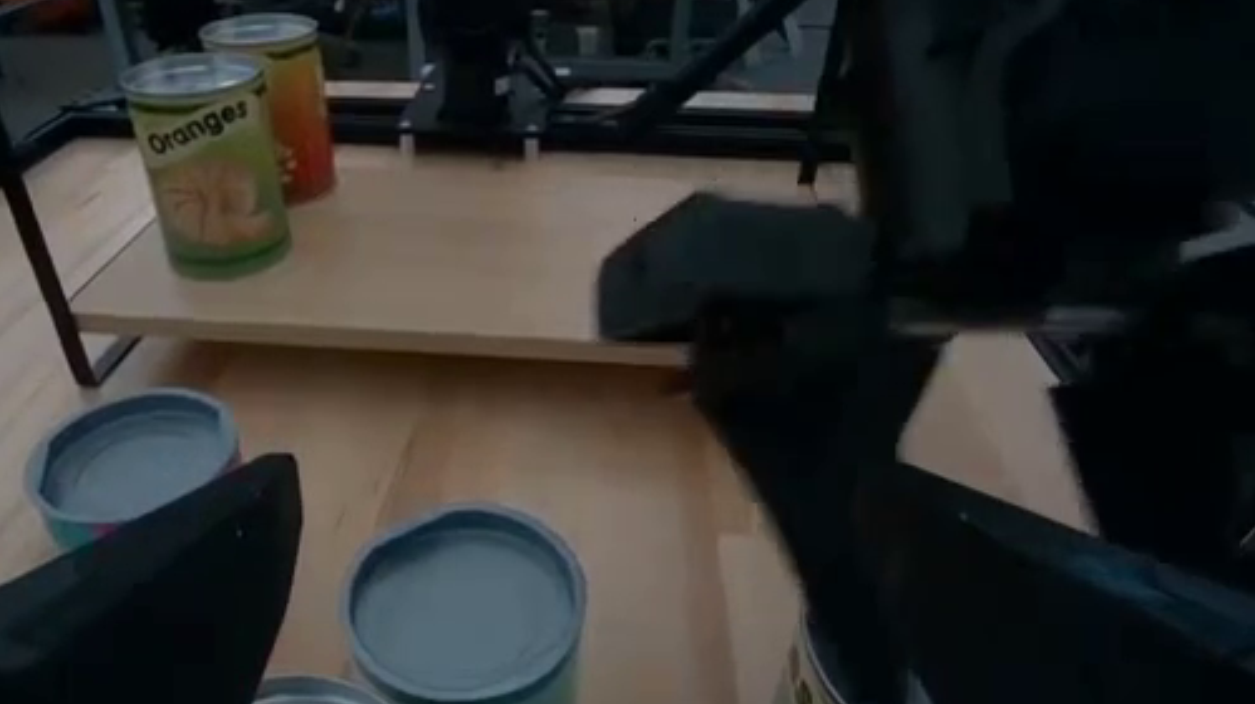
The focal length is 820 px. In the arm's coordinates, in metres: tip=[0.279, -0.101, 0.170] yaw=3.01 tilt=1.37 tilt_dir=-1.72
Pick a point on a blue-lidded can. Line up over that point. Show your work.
Blue-lidded can: pixel (469, 589)
Spot straight below the gripper: below the image
Error right in the image ≈ -0.019 m
Error up in the image ≈ 0.053 m
Image right, in the arm's axes = (cos(yaw), sin(yaw)) = (cos(3.01), sin(3.01)) = (-0.991, 0.131)
Image up, in the arm's axes = (-sin(yaw), cos(yaw)) = (-0.131, -0.991)
Move = error right · image right + error up · image up = -0.019 · (-0.991, 0.131) + 0.053 · (-0.131, -0.991) = (0.012, -0.055) m
Goal = tip + move = (0.279, -0.101) + (0.012, -0.055) = (0.291, -0.156) m
Length of the move = √(0.012² + (-0.055)²) = 0.056 m
Already lined up (within 0.02 m)? 0.056 ≥ 0.02, so no
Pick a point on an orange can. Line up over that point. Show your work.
Orange can: pixel (267, 36)
Spot straight below the gripper: below the image
Error right in the image ≈ -0.149 m
Error up in the image ≈ 0.396 m
Image right, in the arm's axes = (cos(yaw), sin(yaw)) = (cos(3.01), sin(3.01)) = (-0.991, 0.131)
Image up, in the arm's axes = (-sin(yaw), cos(yaw)) = (-0.131, -0.991)
Move = error right · image right + error up · image up = -0.149 · (-0.991, 0.131) + 0.396 · (-0.131, -0.991) = (0.096, -0.412) m
Goal = tip + move = (0.279, -0.101) + (0.096, -0.412) = (0.375, -0.513) m
Length of the move = √(0.096² + (-0.412)²) = 0.423 m
Already lined up (within 0.02 m)? 0.423 ≥ 0.02, so no
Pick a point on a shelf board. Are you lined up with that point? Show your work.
Shelf board: pixel (441, 265)
Spot straight below the gripper: below the image
Error right in the image ≈ -0.047 m
Error up in the image ≈ 0.317 m
Image right, in the arm's axes = (cos(yaw), sin(yaw)) = (cos(3.01), sin(3.01)) = (-0.991, 0.131)
Image up, in the arm's axes = (-sin(yaw), cos(yaw)) = (-0.131, -0.991)
Move = error right · image right + error up · image up = -0.047 · (-0.991, 0.131) + 0.317 · (-0.131, -0.991) = (0.005, -0.320) m
Goal = tip + move = (0.279, -0.101) + (0.005, -0.320) = (0.284, -0.421) m
Length of the move = √(0.005² + (-0.320)²) = 0.320 m
Lined up (within 0.02 m)? 0.320 ≥ 0.02, so no
